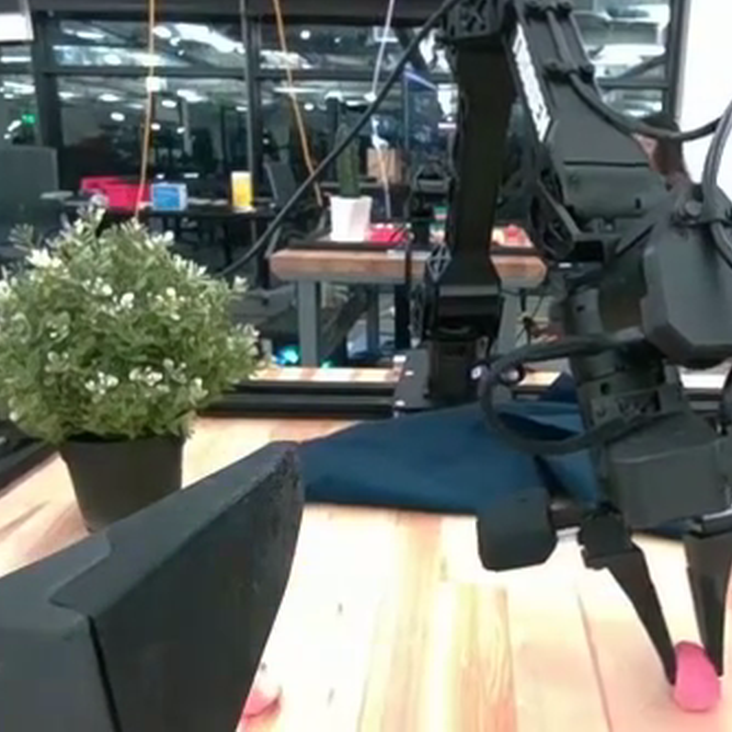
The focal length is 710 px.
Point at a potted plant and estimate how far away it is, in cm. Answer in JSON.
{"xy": [106, 347], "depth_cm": 43.5}
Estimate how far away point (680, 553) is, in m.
0.51
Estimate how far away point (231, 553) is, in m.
0.08
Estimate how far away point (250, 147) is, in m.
4.43
